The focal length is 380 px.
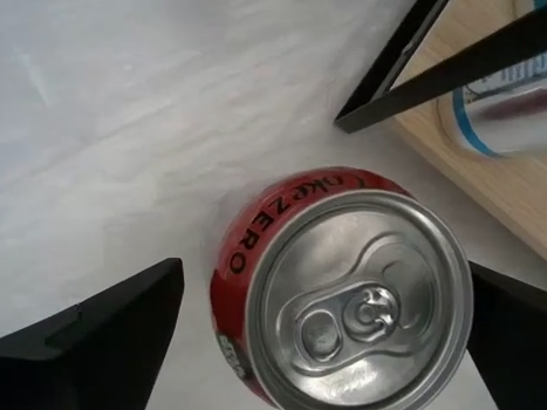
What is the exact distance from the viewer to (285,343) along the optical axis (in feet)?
0.257

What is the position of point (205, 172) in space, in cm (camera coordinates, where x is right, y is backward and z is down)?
(-3.5, -19.5, -1.6)

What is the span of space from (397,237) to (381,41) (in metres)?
0.168

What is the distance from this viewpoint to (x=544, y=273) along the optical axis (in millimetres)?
243

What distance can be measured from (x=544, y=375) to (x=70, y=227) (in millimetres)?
187

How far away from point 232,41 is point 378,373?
0.561 feet

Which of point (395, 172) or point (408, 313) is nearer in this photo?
point (408, 313)

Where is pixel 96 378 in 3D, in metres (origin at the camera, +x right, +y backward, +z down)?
(-0.031, -0.066, 0.030)

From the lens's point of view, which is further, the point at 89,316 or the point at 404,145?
the point at 404,145

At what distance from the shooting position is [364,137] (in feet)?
0.695

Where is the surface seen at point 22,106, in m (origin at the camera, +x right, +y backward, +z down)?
(-0.116, -0.176, -0.046)

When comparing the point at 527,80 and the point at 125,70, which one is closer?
the point at 527,80

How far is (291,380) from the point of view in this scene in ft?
0.253

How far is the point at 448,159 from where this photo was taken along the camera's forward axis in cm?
17.2

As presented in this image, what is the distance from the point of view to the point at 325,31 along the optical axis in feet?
0.671

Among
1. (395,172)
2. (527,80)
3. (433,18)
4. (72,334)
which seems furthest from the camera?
(395,172)

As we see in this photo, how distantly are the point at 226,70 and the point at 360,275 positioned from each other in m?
0.147

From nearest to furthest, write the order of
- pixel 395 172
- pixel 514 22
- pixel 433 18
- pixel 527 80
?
pixel 514 22 → pixel 527 80 → pixel 433 18 → pixel 395 172

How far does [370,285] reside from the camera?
8.1 centimetres

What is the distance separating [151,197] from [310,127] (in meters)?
0.091

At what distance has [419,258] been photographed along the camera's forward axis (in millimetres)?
81

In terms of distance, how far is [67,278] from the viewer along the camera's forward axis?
18.3cm

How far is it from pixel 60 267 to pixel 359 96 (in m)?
0.176
